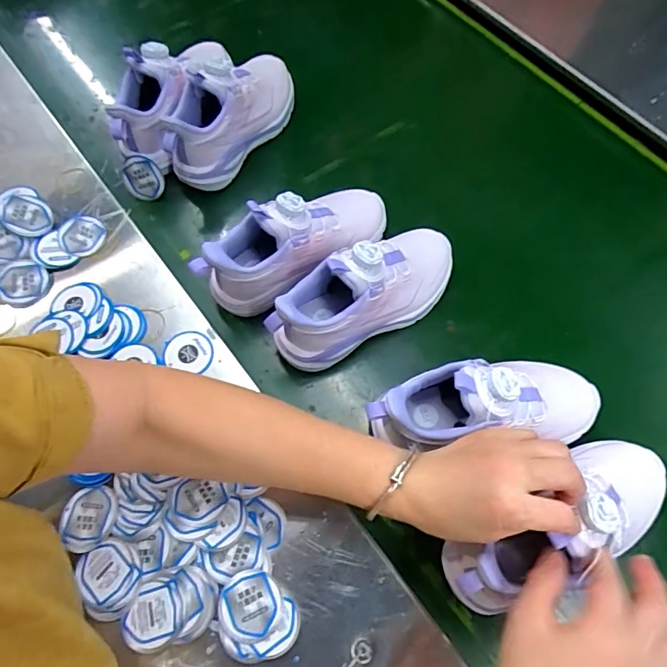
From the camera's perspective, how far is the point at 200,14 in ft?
2.153

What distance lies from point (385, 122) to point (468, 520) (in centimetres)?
48.6

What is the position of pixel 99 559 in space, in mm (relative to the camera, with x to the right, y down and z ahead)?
(-187, 180, 376)

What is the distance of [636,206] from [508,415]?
343 mm

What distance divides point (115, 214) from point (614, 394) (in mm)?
554

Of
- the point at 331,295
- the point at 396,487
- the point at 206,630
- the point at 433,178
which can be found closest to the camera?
the point at 396,487

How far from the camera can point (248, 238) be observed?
0.470m

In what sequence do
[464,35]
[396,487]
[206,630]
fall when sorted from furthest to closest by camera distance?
[464,35] > [206,630] > [396,487]

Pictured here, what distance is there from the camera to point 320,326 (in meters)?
0.421

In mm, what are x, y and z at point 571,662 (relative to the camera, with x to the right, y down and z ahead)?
(130, 180, 257)

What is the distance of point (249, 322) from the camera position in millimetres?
501

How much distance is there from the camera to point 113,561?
0.374 meters

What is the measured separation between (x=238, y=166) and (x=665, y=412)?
52.4 cm

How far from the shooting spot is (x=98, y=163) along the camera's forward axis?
0.539 metres

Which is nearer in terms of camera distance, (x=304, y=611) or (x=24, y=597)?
(x=24, y=597)

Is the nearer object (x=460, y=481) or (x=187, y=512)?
(x=460, y=481)

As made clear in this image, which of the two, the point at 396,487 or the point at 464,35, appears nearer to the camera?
the point at 396,487

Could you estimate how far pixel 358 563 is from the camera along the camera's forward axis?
39.2 cm

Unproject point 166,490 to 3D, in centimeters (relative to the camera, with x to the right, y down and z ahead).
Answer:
(-14.0, 13.2, 39.6)

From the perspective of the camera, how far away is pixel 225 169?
53.6 cm

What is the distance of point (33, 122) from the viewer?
1.784 ft

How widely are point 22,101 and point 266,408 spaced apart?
499mm

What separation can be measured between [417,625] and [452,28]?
77.6 centimetres
